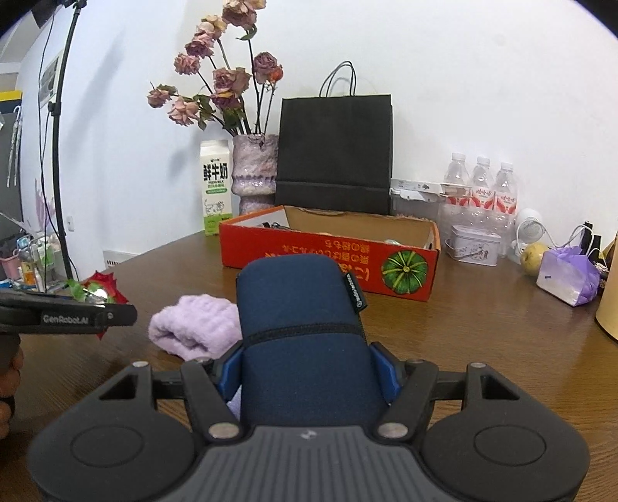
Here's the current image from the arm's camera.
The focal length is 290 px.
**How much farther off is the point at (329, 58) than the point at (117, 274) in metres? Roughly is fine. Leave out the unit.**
0.15

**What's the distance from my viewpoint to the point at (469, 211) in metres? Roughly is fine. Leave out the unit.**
0.55

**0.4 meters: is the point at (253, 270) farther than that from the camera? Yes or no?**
no

